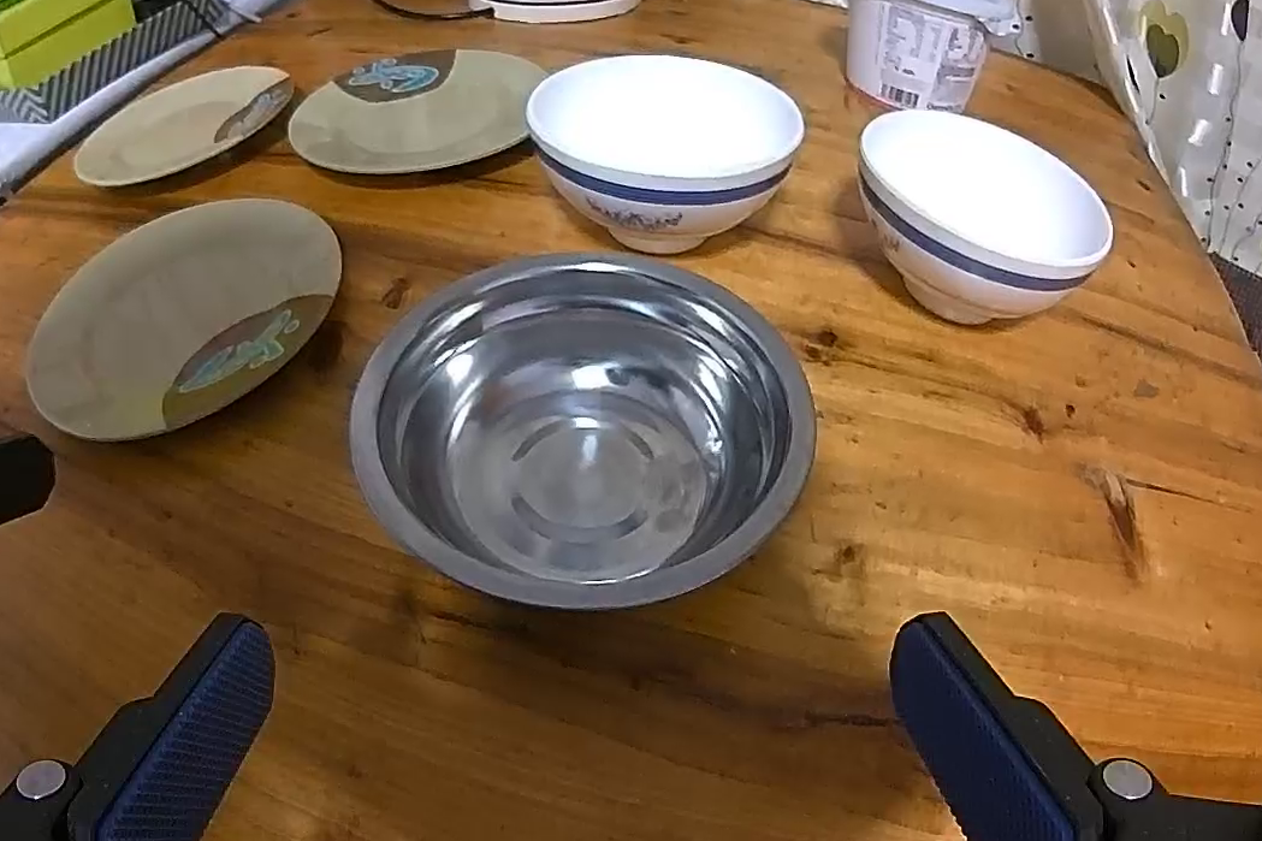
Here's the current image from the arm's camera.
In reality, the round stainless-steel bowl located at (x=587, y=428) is 12.7 cm wide.
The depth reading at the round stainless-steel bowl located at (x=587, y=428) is 24.5 cm.
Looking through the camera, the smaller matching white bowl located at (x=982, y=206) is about 29.2 cm away.
